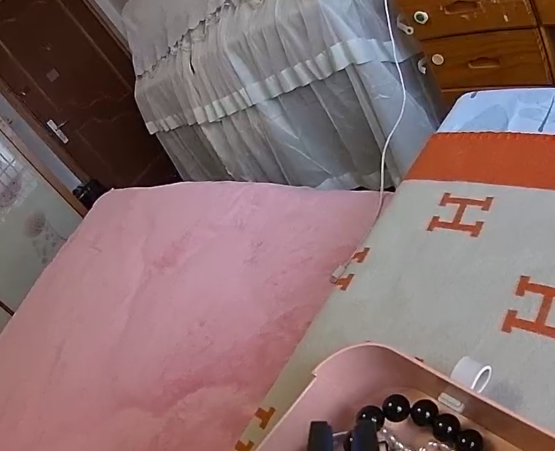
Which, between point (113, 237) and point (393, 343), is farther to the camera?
point (113, 237)

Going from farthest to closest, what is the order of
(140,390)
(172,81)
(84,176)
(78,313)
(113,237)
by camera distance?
(84,176) → (172,81) → (113,237) → (78,313) → (140,390)

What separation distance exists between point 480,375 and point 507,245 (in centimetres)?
11.6

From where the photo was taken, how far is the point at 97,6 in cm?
275.8

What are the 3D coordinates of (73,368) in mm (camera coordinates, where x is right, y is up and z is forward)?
(-463, -289, 854)

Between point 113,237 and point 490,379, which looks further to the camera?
point 113,237

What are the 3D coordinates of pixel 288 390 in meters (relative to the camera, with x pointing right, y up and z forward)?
(0.006, -0.115, 0.289)

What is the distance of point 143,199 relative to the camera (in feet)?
4.381

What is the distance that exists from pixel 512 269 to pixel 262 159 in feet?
4.852

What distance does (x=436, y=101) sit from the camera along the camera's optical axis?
3.797ft

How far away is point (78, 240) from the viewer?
5.273ft

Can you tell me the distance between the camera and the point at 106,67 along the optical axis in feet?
9.584

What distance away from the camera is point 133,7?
6.385ft

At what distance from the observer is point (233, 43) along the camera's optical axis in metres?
1.365

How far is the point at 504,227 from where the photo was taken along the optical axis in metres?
0.282

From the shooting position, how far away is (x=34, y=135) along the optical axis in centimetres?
263.4

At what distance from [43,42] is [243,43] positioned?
217.9 centimetres

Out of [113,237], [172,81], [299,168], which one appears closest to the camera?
[113,237]

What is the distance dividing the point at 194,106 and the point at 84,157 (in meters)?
1.558

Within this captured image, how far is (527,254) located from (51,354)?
3.631 ft

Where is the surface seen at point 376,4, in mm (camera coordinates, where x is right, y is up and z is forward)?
(238, 613, 1053)

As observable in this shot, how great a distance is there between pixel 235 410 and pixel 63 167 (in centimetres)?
280.6
